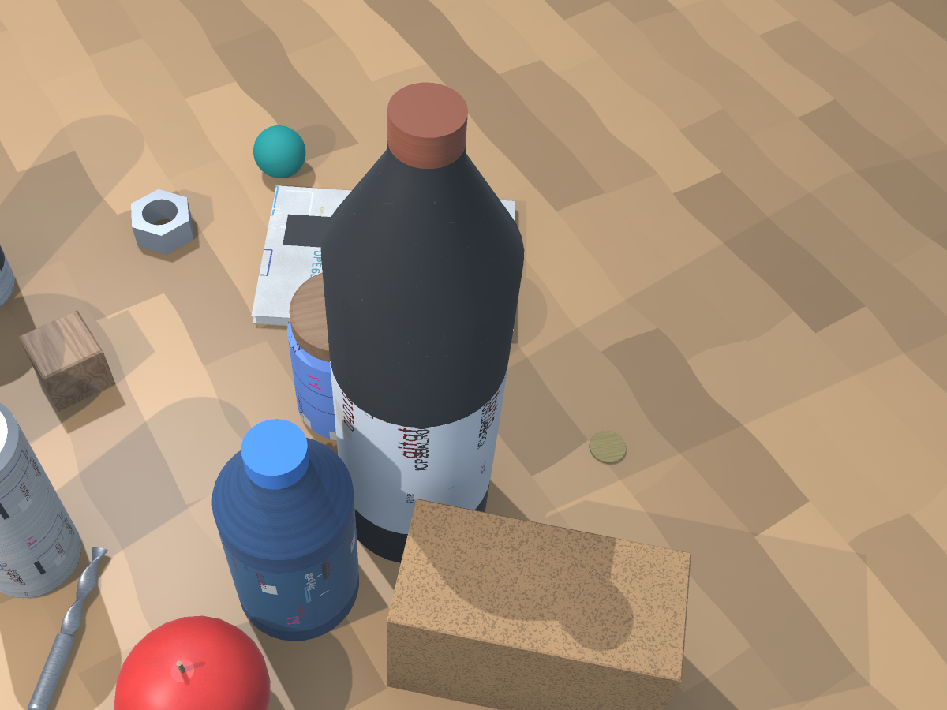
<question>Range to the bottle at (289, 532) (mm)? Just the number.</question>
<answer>502</answer>
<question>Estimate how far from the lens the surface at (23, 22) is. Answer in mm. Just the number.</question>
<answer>880</answer>
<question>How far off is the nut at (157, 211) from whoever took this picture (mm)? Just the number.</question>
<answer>758</answer>
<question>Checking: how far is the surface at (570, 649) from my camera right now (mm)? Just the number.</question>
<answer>500</answer>
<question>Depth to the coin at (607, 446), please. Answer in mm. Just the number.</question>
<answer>677</answer>
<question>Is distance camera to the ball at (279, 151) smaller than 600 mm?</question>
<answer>No</answer>
